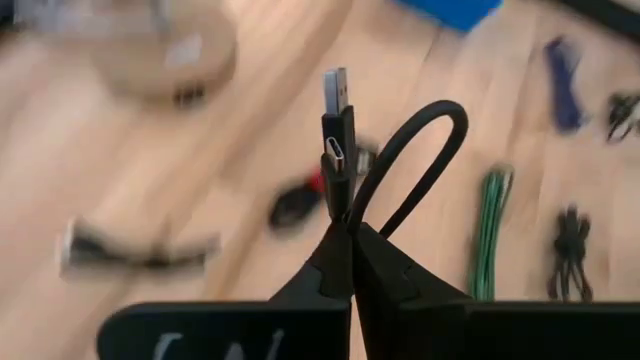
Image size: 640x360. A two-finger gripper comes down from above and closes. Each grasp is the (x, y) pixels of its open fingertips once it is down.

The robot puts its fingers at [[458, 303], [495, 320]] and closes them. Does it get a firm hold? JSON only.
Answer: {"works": false, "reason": "misses"}

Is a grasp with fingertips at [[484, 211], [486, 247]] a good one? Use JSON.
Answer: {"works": false, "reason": "too_narrow"}

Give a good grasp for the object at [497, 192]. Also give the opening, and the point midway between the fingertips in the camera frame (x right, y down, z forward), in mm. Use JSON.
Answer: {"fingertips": [[468, 222], [502, 235]], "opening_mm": 40, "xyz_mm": [172, 49, 341]}

